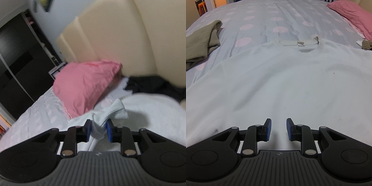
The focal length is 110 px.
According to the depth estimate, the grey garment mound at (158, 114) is 17.9 cm from the camera.
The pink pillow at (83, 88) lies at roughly 63.9 cm from the camera.
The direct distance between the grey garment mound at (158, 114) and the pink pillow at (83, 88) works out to 50.0 cm.
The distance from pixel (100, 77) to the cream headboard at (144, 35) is 36.0 cm.
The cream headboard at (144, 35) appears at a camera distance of 36.9 cm.
